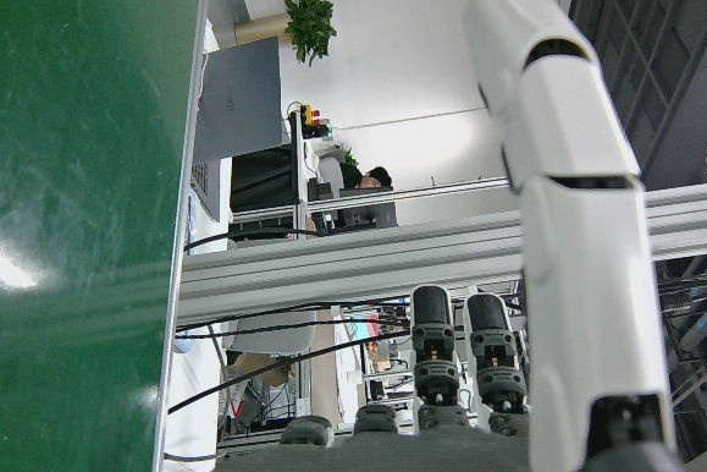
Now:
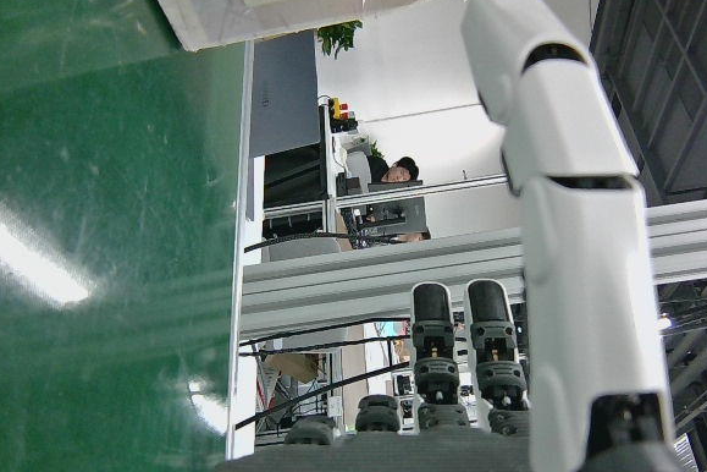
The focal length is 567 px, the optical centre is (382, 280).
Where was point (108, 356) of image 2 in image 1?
[46, 319]
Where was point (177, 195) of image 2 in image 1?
[118, 189]
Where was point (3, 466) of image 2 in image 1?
out of view
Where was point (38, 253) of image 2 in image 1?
out of view
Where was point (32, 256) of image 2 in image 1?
out of view
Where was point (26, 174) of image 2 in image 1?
out of view
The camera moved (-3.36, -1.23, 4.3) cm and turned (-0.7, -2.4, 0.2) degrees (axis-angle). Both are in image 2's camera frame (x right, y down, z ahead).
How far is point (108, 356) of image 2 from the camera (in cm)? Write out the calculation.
Match in image 1: (46, 319)
Lens distortion: small
Corrected for the turn = (46, 319) rotated by (0.7, 2.4, -0.2) degrees = (78, 312)
Disparity in y = 312 - 356 = -44 px
Pixels from centre = 312 - 280 = 32 px
Depth = (focal length * move down - pixels from centre * move ahead) / disparity = (567 * (-1.23) - 32 * 4.3) / (-44) = (-697.41 - 137.6) / (-44) = -835.01 / (-44) = 19.0 cm
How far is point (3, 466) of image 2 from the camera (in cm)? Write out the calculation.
Match in image 1: out of view, so can't triangulate
Estimated depth: about 13.8 cm
